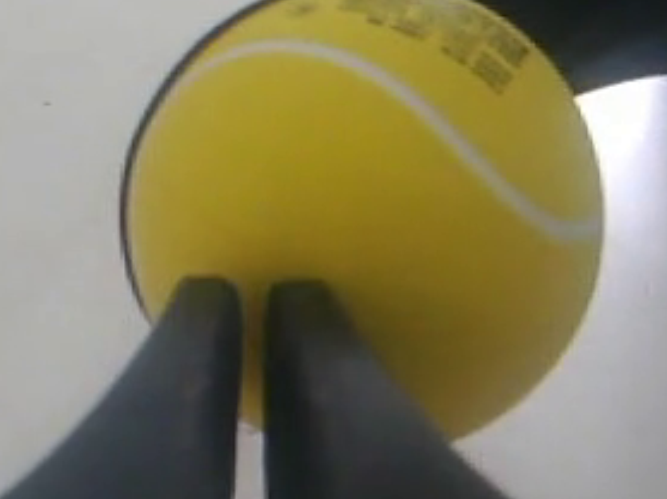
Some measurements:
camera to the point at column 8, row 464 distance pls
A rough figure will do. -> 0.39 m
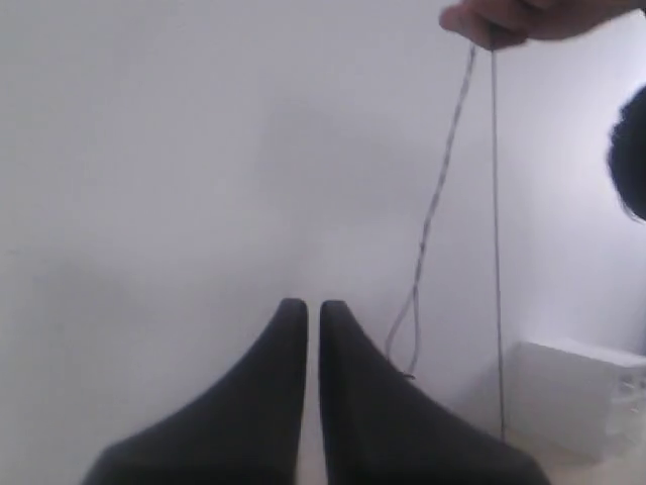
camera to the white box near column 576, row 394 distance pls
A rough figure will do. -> 1.18 m
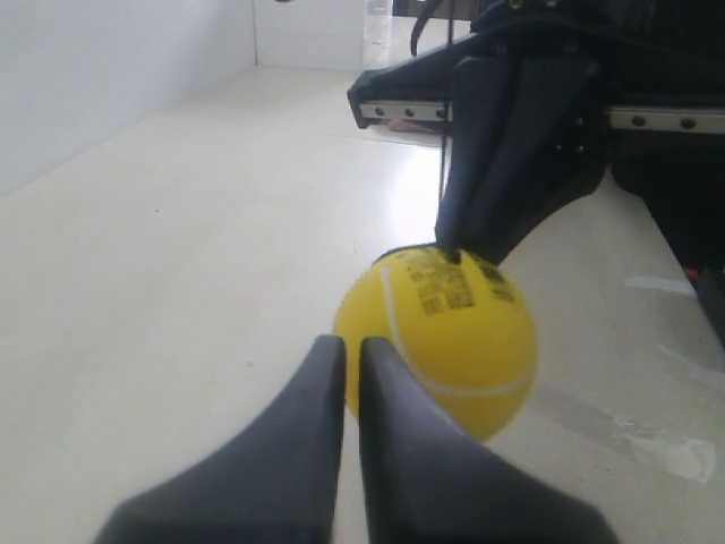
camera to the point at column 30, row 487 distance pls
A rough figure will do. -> 0.30 m
